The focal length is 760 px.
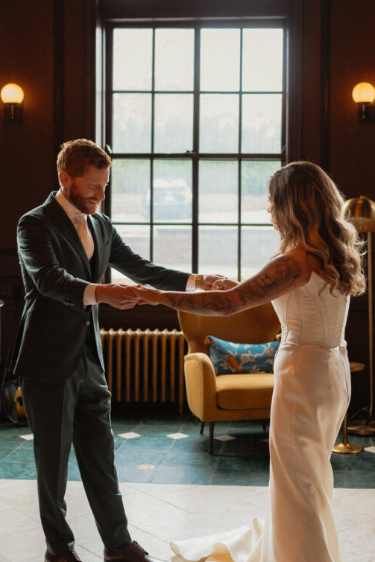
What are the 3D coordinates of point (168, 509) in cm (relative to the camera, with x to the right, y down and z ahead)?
(-9, 111, 368)

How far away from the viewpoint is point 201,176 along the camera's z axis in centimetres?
615

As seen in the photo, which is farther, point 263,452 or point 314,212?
point 263,452

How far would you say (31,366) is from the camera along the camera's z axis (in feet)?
9.06

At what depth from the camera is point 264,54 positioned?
6.08 m

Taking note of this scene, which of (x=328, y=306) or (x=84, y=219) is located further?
(x=84, y=219)

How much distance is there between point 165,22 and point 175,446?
337cm

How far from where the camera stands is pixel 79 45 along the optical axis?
5.86 metres

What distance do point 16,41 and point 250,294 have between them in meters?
4.19

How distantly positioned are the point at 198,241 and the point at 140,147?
0.90m

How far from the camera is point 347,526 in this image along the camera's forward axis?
345 cm

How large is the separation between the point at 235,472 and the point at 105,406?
1639 mm

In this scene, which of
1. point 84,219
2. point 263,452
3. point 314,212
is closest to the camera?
point 314,212

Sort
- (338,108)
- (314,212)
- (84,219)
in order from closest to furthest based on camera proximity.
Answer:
(314,212) → (84,219) → (338,108)

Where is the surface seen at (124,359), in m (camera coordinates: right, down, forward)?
(-0.50, 0.62, 5.97)

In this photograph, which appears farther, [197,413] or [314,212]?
[197,413]

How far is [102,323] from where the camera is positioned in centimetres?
609

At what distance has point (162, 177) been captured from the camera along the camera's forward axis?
6.17 metres

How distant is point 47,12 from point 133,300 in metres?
3.93

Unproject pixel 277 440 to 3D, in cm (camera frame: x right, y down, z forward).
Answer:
(30, 52, 247)

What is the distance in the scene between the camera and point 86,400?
291 centimetres

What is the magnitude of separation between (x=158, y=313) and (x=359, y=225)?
1805 mm

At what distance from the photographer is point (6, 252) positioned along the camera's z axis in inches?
234
